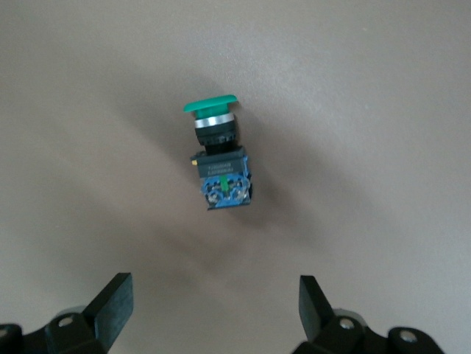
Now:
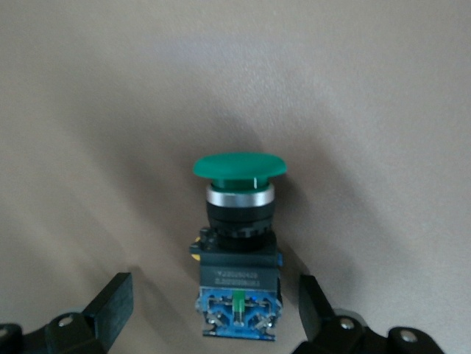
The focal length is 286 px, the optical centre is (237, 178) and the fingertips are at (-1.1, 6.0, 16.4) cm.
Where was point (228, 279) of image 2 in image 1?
[214, 170]
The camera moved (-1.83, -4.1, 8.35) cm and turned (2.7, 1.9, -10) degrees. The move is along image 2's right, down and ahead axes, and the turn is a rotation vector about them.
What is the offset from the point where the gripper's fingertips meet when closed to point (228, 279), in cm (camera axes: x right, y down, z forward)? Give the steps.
Match in image 1: (214, 170)
Lens distortion: small
Corrected for the turn = (214, 170) rotated by (-2.7, -1.9, 10) degrees = (205, 179)
Disparity in y = 179 − 279 = -100 px
Pixels from centre = 179 − 178 = 1 px
Depth = (focal length × move down − pixels from centre × move ahead) ÷ disparity = (286 × (-4.1) − 1 × 8.35) ÷ (-100) = (-1172.6 − 8.35) ÷ (-100) = -1180.95 ÷ (-100) = 11.8 cm
Right of the camera = (x − centre x) × depth ÷ focal length = (228 − 237) × 11.8 ÷ 286 = -0.4 cm
Down from the camera = (y − centre y) × depth ÷ focal length = (279 − 178) × 11.8 ÷ 286 = 4.2 cm
From the fingertips = (right, down, depth) − fingertips = (-0.4, 4.2, 11.8) − (-1.1, 6.0, 16.4) = (0.7, -1.8, -4.6) cm
Between the fingers? no
